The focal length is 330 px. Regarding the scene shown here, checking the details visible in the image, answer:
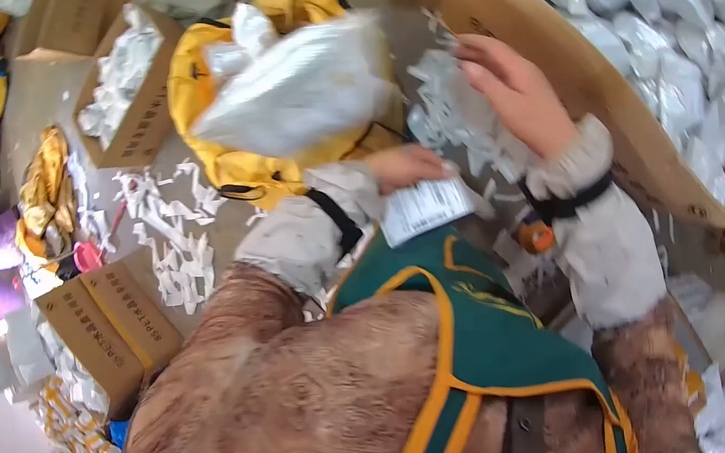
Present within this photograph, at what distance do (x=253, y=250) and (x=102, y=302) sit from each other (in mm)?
1795

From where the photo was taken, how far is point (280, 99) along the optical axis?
314 millimetres

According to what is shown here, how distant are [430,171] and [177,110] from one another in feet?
2.036

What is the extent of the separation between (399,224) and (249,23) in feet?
1.801

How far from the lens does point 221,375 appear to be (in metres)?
0.167

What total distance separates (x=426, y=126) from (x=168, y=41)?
1135mm

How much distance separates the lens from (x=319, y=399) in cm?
16.3

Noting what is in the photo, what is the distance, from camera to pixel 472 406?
16.8cm

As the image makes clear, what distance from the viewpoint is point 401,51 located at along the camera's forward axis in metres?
1.125

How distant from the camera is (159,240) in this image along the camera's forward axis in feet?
5.110

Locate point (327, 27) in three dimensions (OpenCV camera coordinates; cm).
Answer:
(-3.5, -18.9, 27.2)

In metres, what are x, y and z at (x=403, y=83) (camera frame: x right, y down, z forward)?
(0.152, -0.537, 1.150)

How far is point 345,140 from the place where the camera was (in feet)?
2.130

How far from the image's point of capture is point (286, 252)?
358 millimetres

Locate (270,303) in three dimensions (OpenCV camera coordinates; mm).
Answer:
(-84, 70, 287)

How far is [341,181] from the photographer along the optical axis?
1.318 ft
